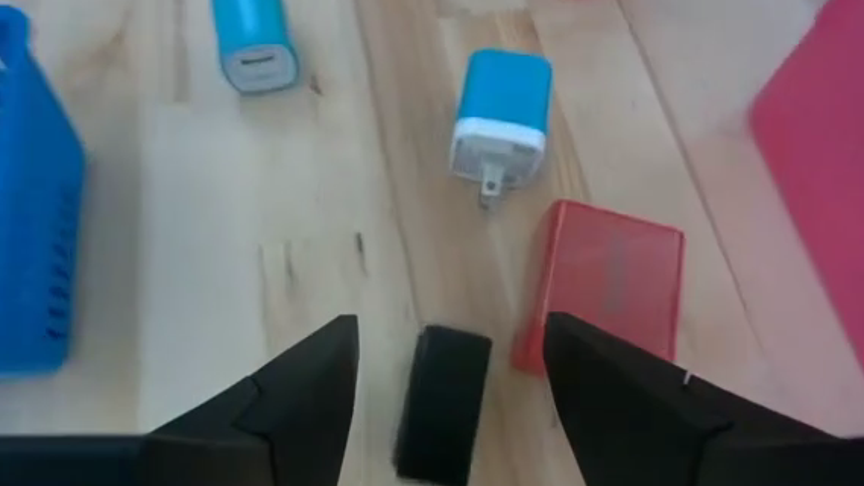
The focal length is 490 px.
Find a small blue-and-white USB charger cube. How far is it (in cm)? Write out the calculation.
Pixel: (260, 56)
Edges: (217, 38), (287, 24)
Apparent size = √((287 − 217)² + (38 − 24)²) = 71 px
True size ≈ 2.6 cm
Depth = focal length × true size ÷ apparent size = 490 × 2.6 ÷ 71 = 17.9 cm
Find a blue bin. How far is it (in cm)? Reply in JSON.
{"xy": [3, 148], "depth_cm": 13.4}
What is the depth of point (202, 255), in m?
0.180
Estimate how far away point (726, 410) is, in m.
0.063
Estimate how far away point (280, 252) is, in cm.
18.2
